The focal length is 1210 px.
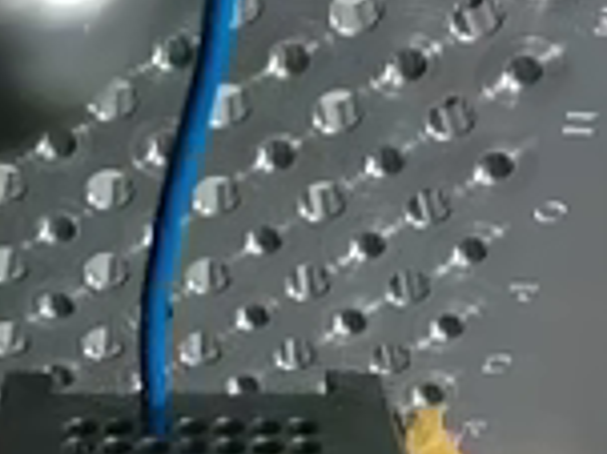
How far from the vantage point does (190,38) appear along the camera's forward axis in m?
0.206

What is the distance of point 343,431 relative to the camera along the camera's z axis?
11.8 centimetres

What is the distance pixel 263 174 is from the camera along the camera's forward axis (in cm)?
22.4

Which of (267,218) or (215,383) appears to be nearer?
(267,218)

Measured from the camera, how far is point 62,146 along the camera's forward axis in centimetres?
21.7

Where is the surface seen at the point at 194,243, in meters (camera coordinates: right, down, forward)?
(-0.021, 0.003, 0.233)

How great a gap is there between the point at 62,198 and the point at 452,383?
3.70 inches

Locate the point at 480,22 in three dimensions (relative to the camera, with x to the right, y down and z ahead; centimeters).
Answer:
(2.9, -3.4, 20.9)

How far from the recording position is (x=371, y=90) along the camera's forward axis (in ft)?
0.705

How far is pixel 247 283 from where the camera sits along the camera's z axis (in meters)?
0.241

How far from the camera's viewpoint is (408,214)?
0.764ft

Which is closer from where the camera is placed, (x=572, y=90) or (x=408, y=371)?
(x=572, y=90)

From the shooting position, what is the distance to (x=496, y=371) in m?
0.261

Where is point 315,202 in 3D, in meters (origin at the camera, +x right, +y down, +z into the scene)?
(0.002, -0.005, 0.231)

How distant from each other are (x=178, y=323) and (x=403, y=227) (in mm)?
50

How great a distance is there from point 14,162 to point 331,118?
5.8 cm

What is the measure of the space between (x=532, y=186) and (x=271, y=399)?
4.72 inches

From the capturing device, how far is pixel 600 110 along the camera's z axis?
0.726 ft

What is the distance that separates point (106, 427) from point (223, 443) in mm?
12

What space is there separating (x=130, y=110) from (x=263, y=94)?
24 mm

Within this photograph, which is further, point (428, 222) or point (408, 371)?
point (408, 371)
